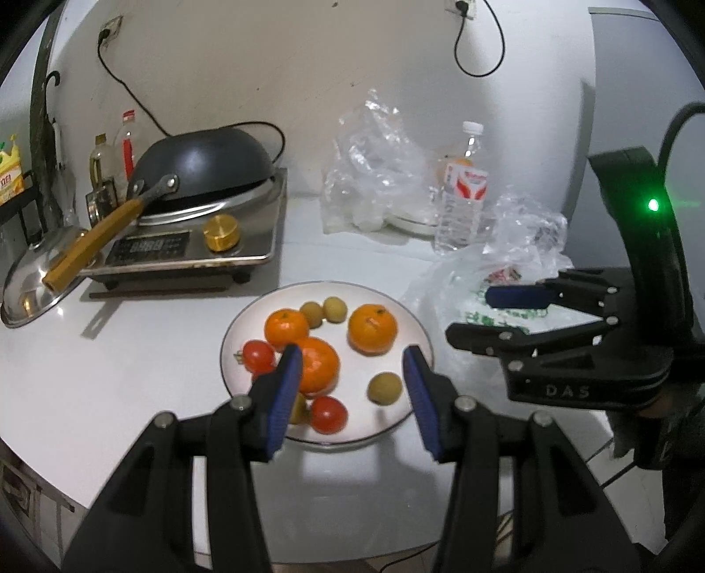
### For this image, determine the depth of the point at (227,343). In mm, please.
The z-distance from the camera to the point at (227,343) is 206 millimetres.

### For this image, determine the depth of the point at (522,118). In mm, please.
The z-distance from the camera to the point at (522,118) is 582 millimetres.

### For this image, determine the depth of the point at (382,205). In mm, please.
The z-distance from the camera to the point at (382,205) is 429 millimetres.

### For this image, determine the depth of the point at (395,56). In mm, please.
The z-distance from the camera to the point at (395,56) is 479 millimetres.

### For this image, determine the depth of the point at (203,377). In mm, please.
The z-distance from the camera to the point at (203,377) is 207 millimetres.

